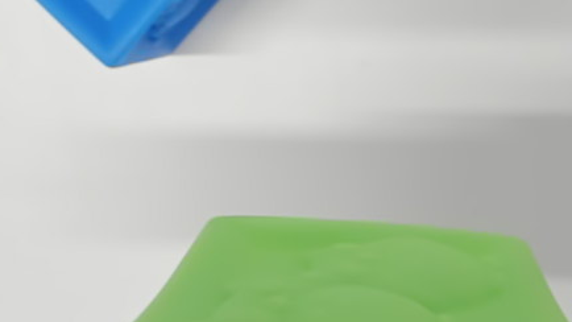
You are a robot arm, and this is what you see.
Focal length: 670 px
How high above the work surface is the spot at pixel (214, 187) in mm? Its height is 0mm.
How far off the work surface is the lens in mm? The camera is at 225mm.
